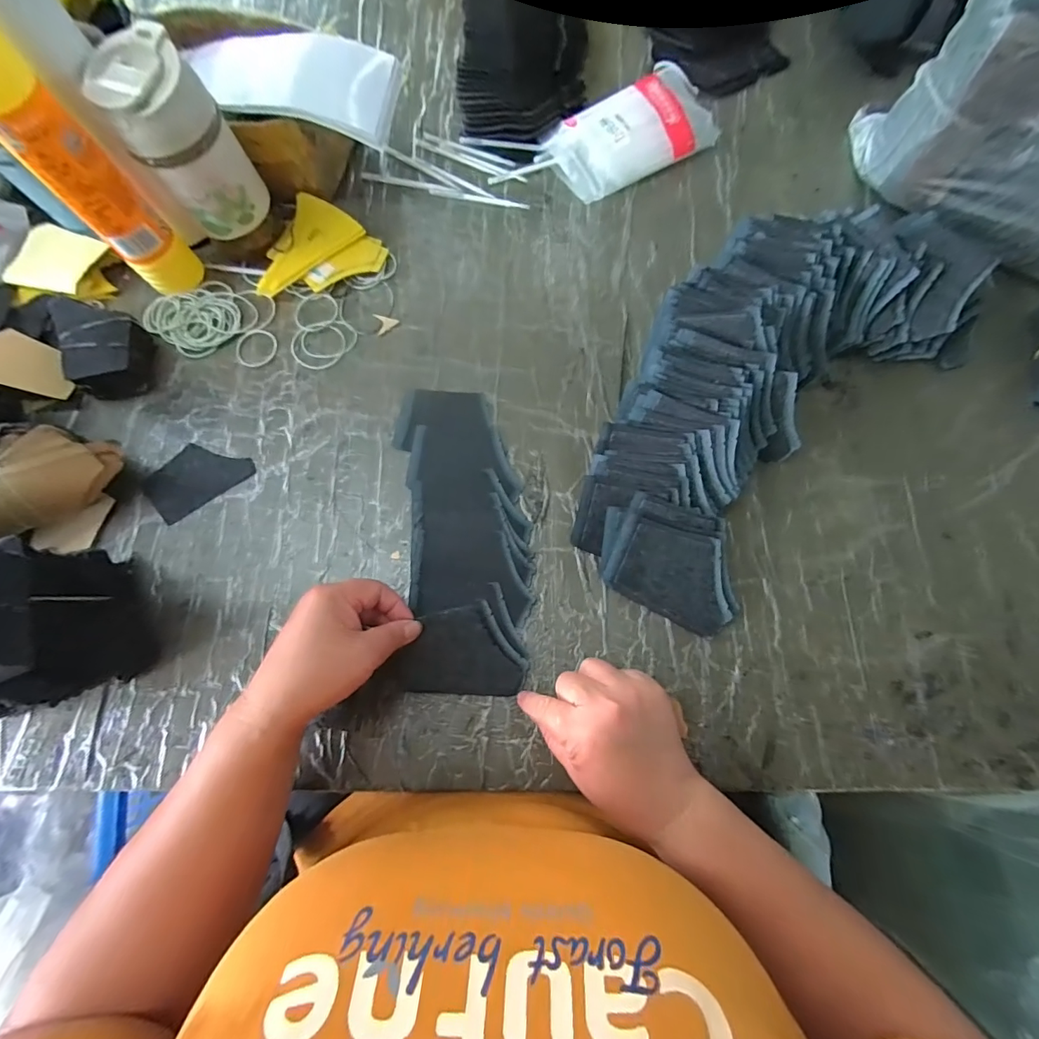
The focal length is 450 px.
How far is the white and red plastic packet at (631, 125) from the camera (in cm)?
49.4
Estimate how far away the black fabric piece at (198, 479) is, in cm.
42.9
